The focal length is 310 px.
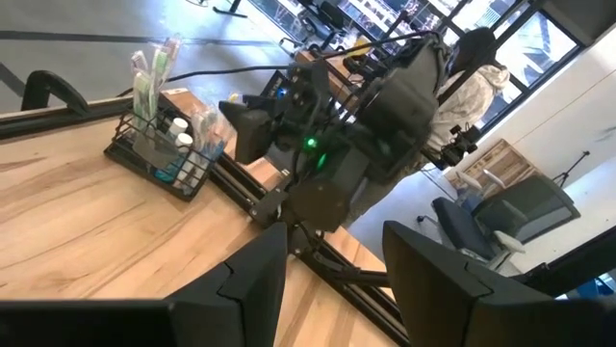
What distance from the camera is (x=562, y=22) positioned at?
11.367 feet

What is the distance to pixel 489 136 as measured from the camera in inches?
159.72

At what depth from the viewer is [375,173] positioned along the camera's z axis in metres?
0.323

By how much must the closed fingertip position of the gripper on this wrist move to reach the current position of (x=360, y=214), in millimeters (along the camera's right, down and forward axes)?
(399, 288, 2424)

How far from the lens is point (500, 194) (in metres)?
2.628

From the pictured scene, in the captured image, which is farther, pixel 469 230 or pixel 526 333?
pixel 469 230

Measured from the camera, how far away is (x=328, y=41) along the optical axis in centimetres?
401.5

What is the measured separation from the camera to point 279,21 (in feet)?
14.654

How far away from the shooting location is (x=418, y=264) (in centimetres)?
7.9

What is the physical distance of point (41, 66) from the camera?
166.6 centimetres

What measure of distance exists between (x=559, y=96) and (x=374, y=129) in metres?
4.489

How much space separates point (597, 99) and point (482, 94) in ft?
9.618

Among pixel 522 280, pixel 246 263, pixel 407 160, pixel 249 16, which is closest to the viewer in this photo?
pixel 246 263

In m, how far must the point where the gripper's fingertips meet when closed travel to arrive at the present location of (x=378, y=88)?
0.227

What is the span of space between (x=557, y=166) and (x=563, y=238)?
0.880 m

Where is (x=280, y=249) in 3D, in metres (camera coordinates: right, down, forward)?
(-0.008, 0.020, 0.087)

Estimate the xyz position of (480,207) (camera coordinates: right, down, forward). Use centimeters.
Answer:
(143.0, 26.1, 259.4)

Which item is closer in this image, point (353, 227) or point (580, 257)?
point (580, 257)

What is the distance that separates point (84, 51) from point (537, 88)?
180.18 inches

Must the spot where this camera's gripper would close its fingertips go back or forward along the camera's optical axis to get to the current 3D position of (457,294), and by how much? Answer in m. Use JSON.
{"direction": "back", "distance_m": 0.047}

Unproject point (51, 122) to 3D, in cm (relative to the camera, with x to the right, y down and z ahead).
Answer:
(-38.9, -8.1, 46.3)

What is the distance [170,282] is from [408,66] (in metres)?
0.410

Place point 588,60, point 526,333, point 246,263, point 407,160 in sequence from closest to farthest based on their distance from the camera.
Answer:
point 526,333 < point 246,263 < point 407,160 < point 588,60

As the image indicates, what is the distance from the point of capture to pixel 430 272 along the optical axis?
7.3 cm

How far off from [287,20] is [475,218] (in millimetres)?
3587

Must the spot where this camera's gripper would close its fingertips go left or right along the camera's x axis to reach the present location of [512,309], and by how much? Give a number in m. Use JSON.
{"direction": "right", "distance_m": 0.022}

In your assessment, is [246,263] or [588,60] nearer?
[246,263]
